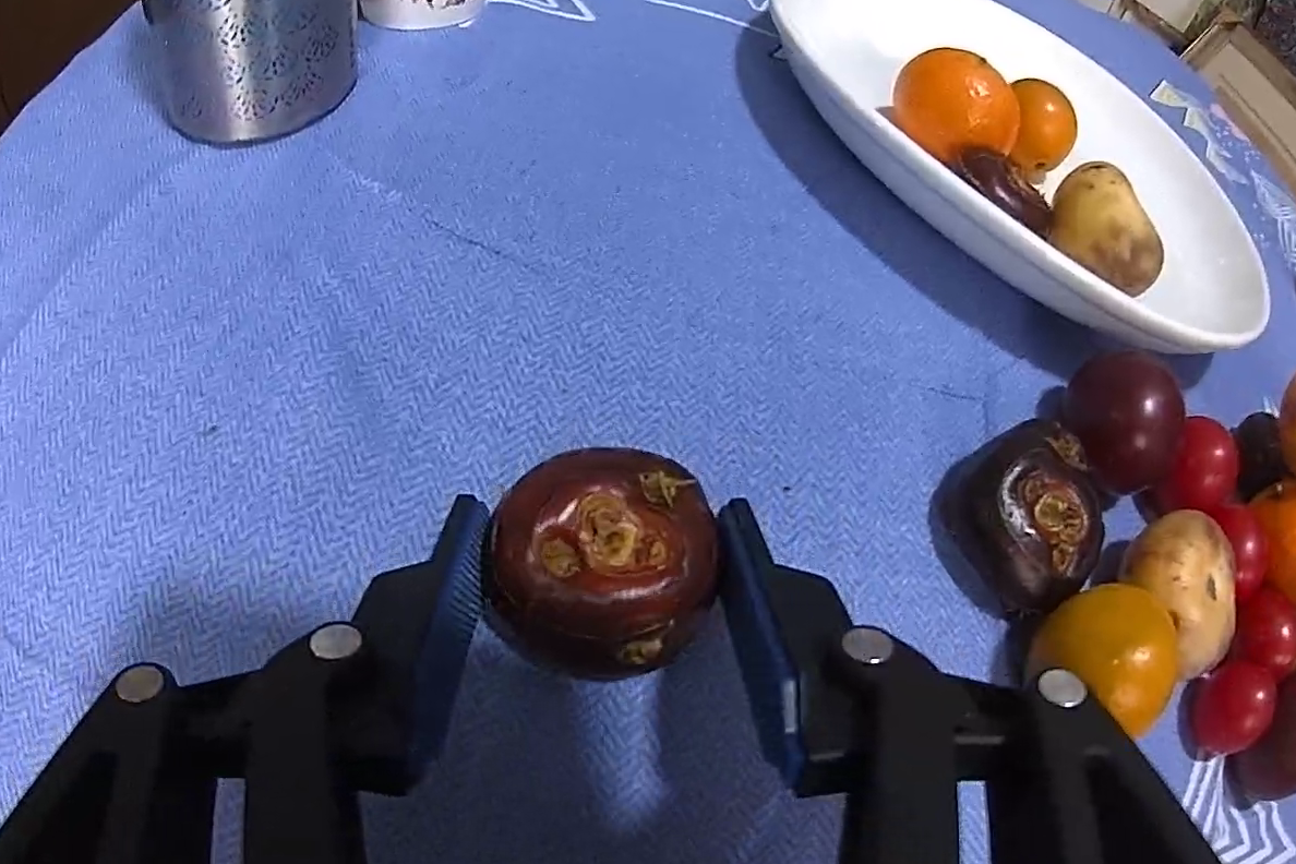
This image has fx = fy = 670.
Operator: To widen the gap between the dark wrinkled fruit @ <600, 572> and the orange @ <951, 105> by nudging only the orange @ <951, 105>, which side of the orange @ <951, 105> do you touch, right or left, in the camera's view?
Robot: left
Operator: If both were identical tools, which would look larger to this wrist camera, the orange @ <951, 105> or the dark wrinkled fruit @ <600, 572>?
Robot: the dark wrinkled fruit
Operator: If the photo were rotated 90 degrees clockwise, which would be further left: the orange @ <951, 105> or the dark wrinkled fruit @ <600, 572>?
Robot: the dark wrinkled fruit
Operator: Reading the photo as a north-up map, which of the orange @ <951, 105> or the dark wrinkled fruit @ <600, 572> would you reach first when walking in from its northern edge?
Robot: the orange
